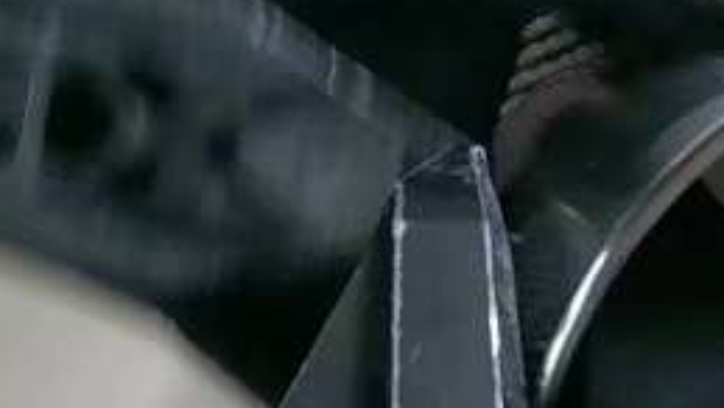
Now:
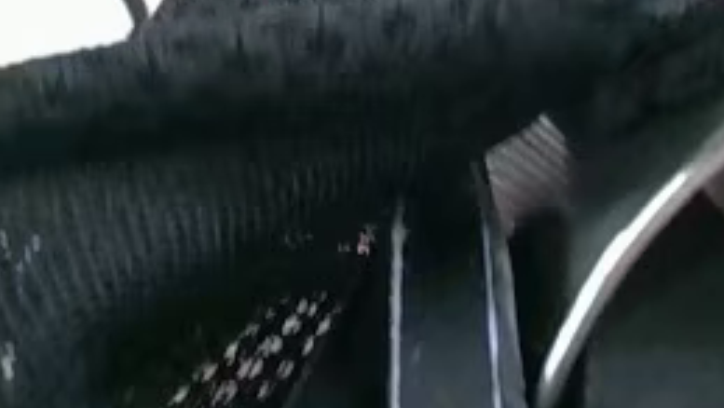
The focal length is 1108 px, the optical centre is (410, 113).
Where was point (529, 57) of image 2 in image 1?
moved
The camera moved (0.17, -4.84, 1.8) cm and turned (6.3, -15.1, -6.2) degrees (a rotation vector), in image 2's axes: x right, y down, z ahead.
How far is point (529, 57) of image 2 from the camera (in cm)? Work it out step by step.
Match in image 1: it moved, so can't triangulate
Depth by eye ~ 7.2 cm
